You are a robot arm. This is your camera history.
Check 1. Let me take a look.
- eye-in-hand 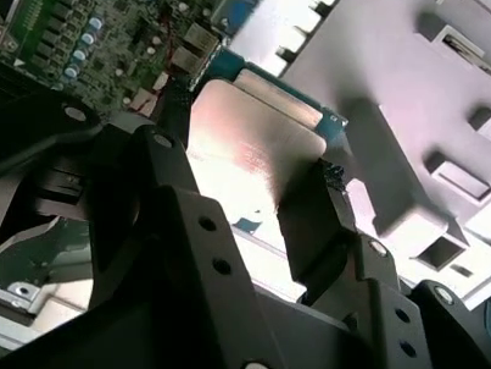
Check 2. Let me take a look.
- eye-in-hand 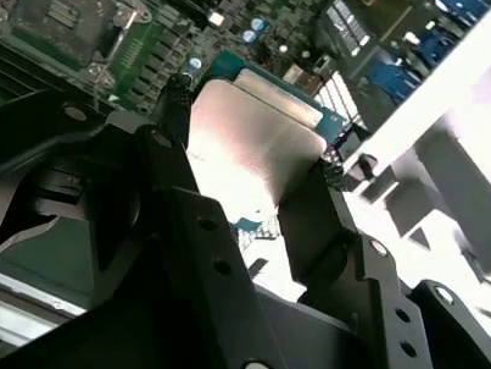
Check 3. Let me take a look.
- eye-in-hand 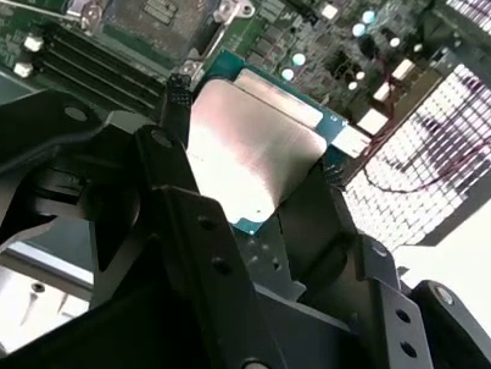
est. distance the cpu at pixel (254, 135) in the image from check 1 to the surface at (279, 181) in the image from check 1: 0.7 in
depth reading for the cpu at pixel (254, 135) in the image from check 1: 5.6 in
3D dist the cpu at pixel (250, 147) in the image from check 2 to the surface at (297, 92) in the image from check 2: 0.8 in
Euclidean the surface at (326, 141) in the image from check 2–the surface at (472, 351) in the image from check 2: 2.7 in
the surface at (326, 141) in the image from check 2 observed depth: 5.7 in
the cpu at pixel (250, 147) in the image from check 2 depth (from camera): 5.7 in
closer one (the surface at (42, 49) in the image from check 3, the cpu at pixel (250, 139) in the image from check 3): The cpu at pixel (250, 139) in the image from check 3
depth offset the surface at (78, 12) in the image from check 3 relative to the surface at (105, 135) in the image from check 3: 7.1 in
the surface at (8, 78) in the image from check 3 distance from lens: 12.4 in
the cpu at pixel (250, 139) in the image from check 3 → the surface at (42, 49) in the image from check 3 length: 8.5 in
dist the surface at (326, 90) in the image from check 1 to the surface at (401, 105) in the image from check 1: 2.3 in
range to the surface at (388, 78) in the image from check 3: 12.6 in
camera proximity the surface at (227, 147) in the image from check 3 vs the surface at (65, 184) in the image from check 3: The surface at (65, 184) in the image from check 3
